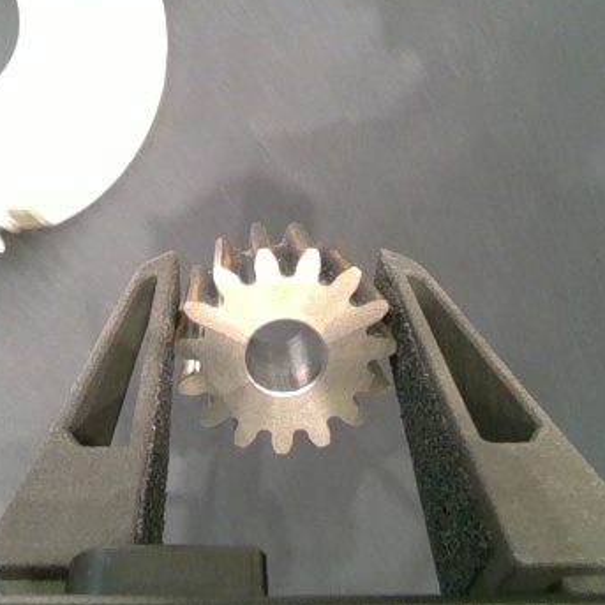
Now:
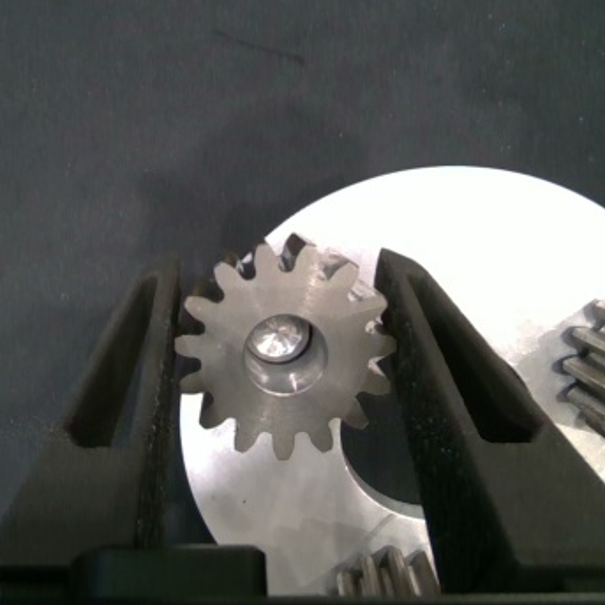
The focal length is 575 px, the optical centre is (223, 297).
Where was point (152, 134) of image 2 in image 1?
out of view
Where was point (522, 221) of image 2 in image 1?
out of view
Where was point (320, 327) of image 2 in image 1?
moved
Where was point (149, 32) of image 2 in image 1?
out of view
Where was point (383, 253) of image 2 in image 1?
on the gripper
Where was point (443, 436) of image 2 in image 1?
on the gripper
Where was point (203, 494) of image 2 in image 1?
out of view
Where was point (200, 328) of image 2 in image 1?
on the gripper
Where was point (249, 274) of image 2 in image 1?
on the gripper
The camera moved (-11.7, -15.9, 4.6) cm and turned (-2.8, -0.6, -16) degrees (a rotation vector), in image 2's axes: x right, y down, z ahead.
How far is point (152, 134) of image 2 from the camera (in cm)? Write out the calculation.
Match in image 1: out of view, so can't triangulate
Depth ≈ 15.5 cm
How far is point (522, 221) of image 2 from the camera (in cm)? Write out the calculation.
Match in image 1: out of view, so can't triangulate
Depth ≈ 13.8 cm
